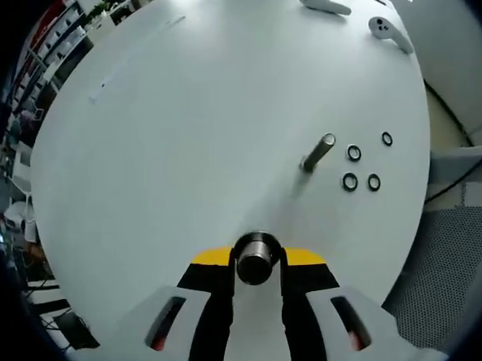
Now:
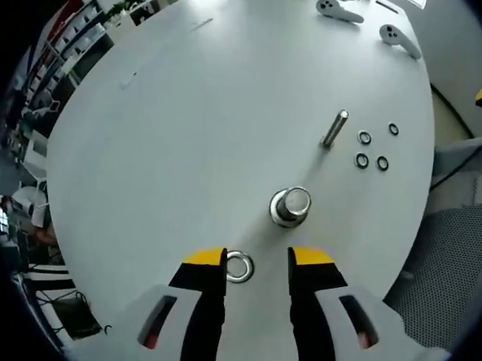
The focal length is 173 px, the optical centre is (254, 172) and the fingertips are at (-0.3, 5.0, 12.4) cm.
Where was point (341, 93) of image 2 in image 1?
[326, 98]
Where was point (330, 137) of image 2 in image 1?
[312, 161]
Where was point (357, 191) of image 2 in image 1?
[346, 213]
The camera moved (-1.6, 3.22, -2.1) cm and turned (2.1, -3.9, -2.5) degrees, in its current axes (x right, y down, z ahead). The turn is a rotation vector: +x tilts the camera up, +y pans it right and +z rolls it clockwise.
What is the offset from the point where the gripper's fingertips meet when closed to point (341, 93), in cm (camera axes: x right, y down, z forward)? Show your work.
In image 1: (326, 98)
Lens distortion: too large to triangulate
Depth ≈ 20.3 cm
Right of the camera ≈ 12.2 cm
Down from the camera ≈ -11.2 cm
From the fingertips = (right, down, depth) − fingertips = (12.2, -11.2, 20.3) − (-0.3, 5.0, 12.4) = (12.5, -16.2, 7.9) cm
If I closed now, would that point be between the fingertips? no
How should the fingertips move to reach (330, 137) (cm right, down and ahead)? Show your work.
In image 1: (312, 161)
Lens distortion: too large to triangulate
Depth ≈ 16.1 cm
Right of the camera ≈ 7.6 cm
Down from the camera ≈ -3.6 cm
From the fingertips = (right, down, depth) − fingertips = (7.6, -3.6, 16.1) − (-0.3, 5.0, 12.4) = (7.9, -8.6, 3.7) cm
If I closed now, would that point be between the fingertips? no
